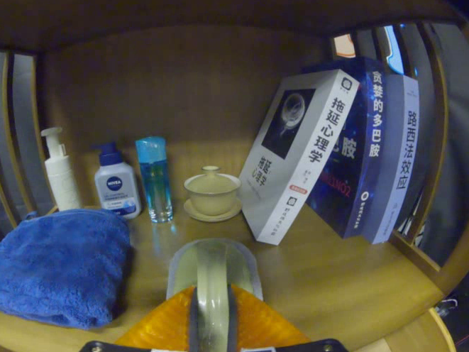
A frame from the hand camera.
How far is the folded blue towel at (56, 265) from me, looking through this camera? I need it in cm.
The camera is 16.7 centimeters from the folded blue towel at (56, 265).
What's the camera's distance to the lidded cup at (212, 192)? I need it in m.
0.309 meters or so.
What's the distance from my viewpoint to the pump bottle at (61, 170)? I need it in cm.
It's roughly 30.2 centimeters from the lens.
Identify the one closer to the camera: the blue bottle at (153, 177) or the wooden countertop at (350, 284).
I'd say the wooden countertop.
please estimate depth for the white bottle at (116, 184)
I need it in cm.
32.7 centimeters or so.
